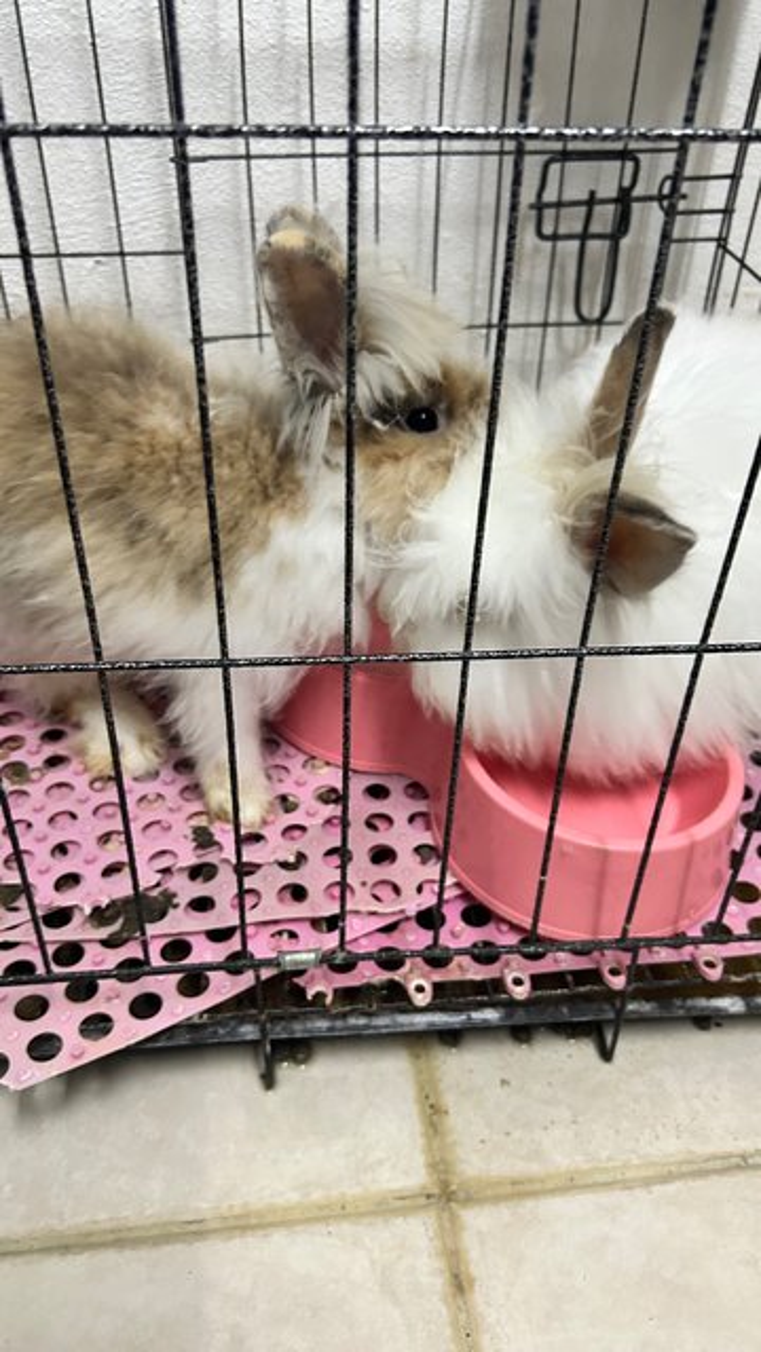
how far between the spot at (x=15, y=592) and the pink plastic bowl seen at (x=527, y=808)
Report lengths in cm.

25.1

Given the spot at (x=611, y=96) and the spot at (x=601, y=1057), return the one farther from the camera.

spot at (x=611, y=96)

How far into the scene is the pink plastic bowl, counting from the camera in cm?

72.5

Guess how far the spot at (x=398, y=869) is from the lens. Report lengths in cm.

73.7

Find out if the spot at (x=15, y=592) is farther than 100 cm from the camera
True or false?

False.

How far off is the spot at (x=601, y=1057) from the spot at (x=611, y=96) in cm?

57.3

